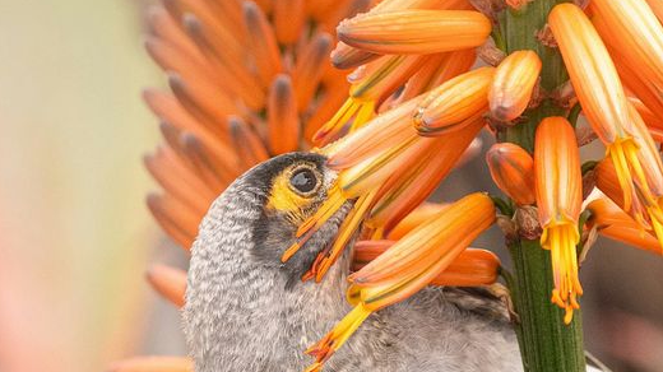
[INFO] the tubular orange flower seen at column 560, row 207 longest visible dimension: 4.1 centimetres
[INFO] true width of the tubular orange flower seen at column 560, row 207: 0.9 centimetres
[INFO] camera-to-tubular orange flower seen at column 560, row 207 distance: 43.0 centimetres
